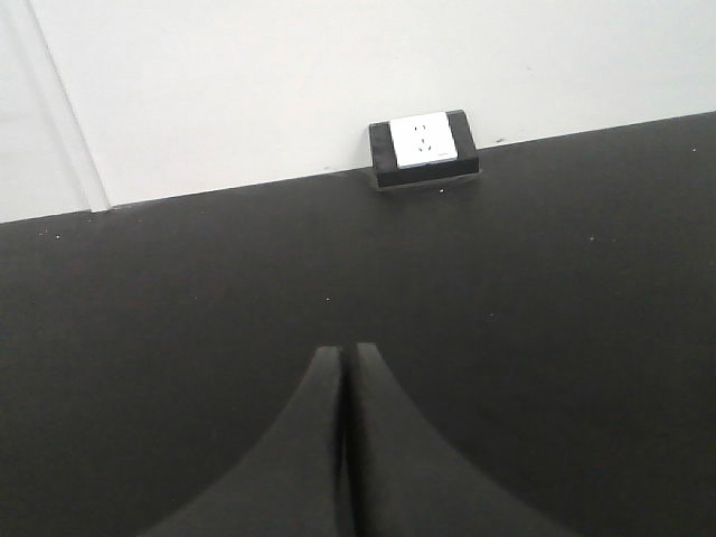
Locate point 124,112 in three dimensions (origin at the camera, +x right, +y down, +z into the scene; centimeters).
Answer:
(-31.9, -19.1, 80.5)

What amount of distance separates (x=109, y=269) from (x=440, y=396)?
1.517 ft

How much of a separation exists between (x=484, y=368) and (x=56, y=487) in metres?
0.340

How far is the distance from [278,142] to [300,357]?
1.427 ft

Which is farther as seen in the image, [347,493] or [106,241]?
[106,241]

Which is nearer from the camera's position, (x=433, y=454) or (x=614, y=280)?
(x=433, y=454)

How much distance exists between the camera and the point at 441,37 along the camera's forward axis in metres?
0.777

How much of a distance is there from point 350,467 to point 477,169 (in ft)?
2.335

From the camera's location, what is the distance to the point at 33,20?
2.404 ft

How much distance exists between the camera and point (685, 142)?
2.522 feet

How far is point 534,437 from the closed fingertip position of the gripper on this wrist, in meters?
0.316

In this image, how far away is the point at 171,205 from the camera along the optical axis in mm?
843

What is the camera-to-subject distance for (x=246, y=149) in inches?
33.23

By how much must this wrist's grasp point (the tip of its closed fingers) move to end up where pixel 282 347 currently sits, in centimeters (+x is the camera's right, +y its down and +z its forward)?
(-5.8, 6.7, 39.3)

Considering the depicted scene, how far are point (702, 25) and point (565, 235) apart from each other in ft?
1.448

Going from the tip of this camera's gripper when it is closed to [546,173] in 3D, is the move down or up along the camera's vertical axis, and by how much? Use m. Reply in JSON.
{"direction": "up", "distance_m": 0.125}

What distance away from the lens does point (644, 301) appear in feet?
1.628

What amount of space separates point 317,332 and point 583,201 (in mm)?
372

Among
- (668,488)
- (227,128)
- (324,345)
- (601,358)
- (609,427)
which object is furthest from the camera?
(227,128)

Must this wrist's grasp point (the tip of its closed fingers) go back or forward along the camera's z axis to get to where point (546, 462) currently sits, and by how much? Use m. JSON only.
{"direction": "forward", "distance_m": 0.248}

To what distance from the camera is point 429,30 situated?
0.772 meters

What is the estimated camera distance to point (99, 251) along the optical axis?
0.743 meters

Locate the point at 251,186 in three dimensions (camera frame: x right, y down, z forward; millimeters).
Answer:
(-146, -91, 867)

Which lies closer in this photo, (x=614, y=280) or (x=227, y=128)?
(x=614, y=280)

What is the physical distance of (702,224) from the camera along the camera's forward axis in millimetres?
590

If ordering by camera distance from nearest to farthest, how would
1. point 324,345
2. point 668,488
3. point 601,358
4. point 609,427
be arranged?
point 668,488
point 609,427
point 601,358
point 324,345

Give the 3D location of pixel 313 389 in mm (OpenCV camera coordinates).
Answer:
(-5, 25, 94)
